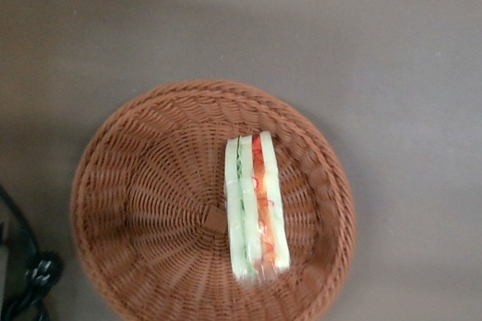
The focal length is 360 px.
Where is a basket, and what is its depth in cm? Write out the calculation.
Pixel: (150, 219)
Edge pixels: (71, 217), (354, 217)
Span in pixels = 354 - 71 = 283 px
True span ≈ 28.8 cm
Depth = focal length · true span / span in pixels = 360 · 28.8 / 283 = 36.6 cm
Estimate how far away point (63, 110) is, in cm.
39.3
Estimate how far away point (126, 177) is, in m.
0.395
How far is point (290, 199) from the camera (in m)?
0.393
